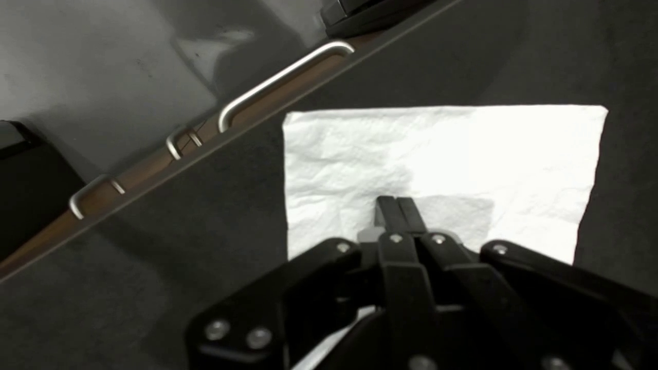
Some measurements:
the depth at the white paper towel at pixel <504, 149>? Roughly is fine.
17 centimetres

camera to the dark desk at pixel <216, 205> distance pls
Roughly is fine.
16 centimetres

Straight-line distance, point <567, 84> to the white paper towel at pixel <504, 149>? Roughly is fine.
4 centimetres

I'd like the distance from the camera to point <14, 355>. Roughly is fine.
16 centimetres

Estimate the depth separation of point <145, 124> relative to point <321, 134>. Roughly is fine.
79 centimetres

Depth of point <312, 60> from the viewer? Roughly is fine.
24 centimetres

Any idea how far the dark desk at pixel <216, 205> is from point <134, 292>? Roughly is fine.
5 centimetres

